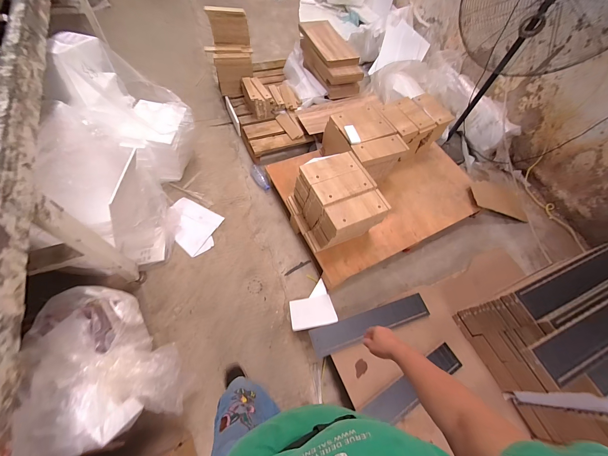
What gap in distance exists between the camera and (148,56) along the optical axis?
1994 mm

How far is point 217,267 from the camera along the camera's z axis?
1362mm

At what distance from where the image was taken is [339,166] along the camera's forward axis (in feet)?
4.096

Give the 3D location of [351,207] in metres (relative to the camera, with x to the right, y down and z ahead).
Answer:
(0.210, -0.090, 1.159)

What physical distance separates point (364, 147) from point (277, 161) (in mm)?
567

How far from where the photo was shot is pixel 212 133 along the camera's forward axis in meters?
1.782

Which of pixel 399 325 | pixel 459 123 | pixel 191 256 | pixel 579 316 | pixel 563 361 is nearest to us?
pixel 563 361

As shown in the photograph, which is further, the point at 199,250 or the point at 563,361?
the point at 199,250

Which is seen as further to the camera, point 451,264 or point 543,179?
point 543,179

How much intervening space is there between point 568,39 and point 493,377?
192.8 cm

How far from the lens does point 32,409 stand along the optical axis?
70.7 centimetres

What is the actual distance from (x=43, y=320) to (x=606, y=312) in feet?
5.767

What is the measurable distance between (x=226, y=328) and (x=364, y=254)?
0.773m

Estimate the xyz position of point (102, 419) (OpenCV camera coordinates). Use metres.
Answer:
(-0.565, 0.536, 0.726)

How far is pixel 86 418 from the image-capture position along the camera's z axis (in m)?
0.706

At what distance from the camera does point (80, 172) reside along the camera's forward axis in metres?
0.998

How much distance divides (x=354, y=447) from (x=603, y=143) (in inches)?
86.63

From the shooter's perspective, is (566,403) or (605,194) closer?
(566,403)

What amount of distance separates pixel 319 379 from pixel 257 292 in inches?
19.24

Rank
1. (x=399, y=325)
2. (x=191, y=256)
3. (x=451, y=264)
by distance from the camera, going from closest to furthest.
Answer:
(x=399, y=325), (x=191, y=256), (x=451, y=264)

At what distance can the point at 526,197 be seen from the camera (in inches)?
72.50

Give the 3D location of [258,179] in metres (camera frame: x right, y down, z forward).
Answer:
(-0.280, -0.299, 1.611)

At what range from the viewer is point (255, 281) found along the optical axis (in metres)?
1.343
